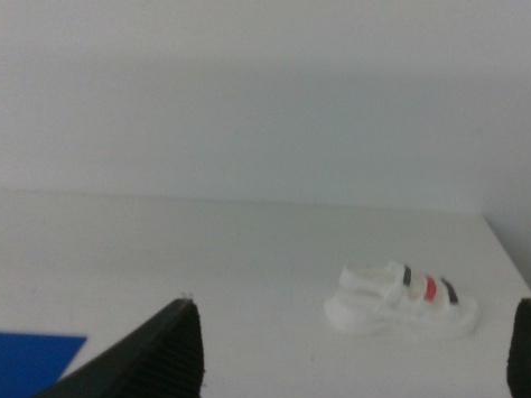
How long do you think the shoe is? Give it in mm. 125 mm
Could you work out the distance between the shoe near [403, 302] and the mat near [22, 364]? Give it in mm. 284 mm
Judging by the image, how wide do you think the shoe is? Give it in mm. 54 mm
